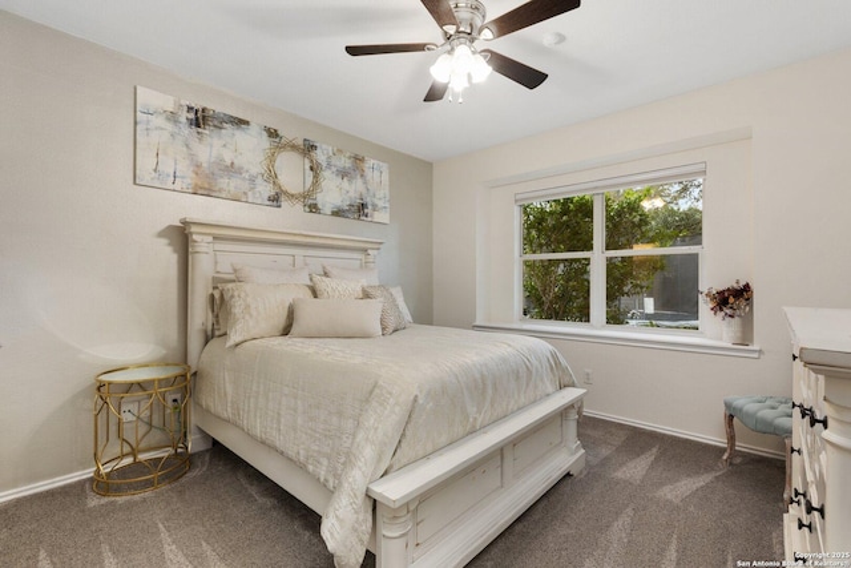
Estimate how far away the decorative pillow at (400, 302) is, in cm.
308.6
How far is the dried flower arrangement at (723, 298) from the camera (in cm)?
266.6
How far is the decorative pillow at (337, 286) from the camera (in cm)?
272.9
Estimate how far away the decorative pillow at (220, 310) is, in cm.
254.7
